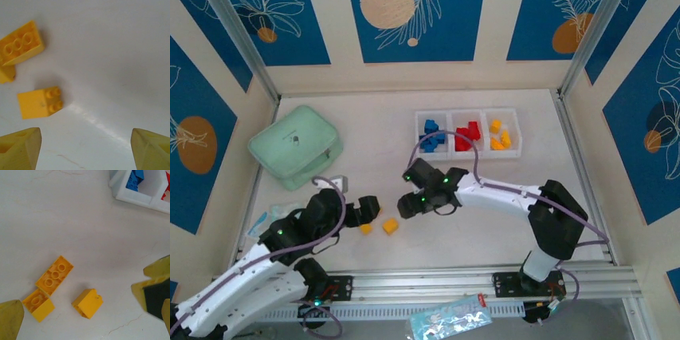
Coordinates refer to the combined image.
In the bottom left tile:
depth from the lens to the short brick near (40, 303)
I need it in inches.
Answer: 8.3 inches
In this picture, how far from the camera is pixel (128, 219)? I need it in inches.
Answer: 14.4 inches
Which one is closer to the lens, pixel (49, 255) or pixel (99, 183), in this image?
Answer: pixel (49, 255)
